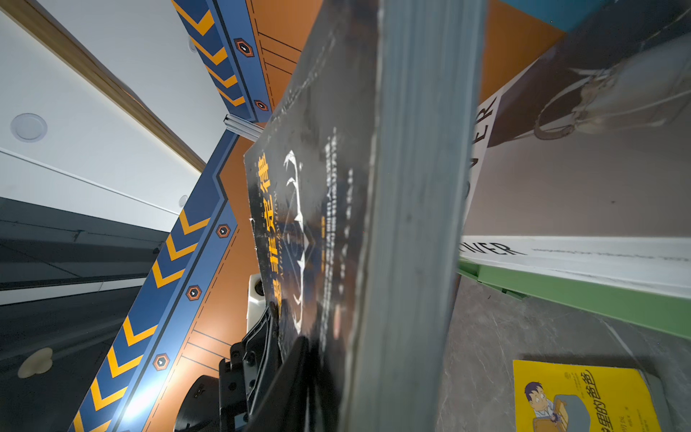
* **camera-nearest of the spot at pixel x=284, y=173 and the spot at pixel x=255, y=18:** the spot at pixel x=284, y=173
* **estimated 3D distance, the spot at pixel x=604, y=395 to the spot at pixel x=255, y=18:** 801 mm
* **Euclidean distance the spot at pixel x=166, y=390 to the spot at pixel x=341, y=339:** 943 mm
* **the spot at pixel x=604, y=395 vs the spot at pixel x=166, y=390 farther:** the spot at pixel x=166, y=390
* **farther one between the spot at pixel x=81, y=102 and the spot at pixel x=274, y=282:** the spot at pixel x=81, y=102
* **the spot at pixel x=341, y=339 depth from viewpoint:** 61 mm
* **the spot at pixel x=274, y=282 to the spot at pixel x=284, y=173 straight line:** 90 mm
